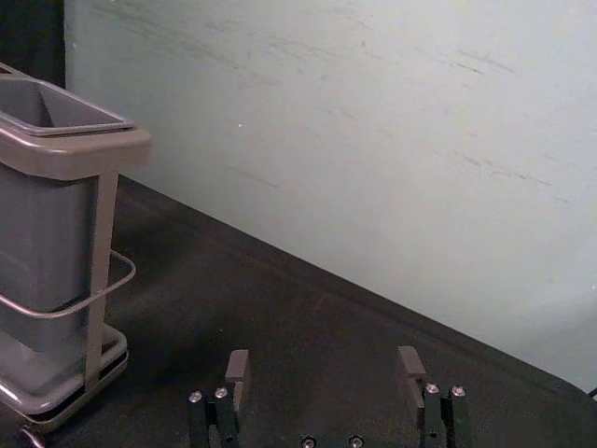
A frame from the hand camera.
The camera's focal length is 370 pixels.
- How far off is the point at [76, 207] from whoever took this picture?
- Around 16 cm
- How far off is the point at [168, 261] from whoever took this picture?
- Around 35 cm
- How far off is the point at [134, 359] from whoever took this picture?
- Around 25 cm
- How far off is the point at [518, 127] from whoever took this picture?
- Around 58 cm
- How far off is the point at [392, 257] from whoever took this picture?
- Around 72 cm
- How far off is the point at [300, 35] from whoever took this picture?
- Around 63 cm
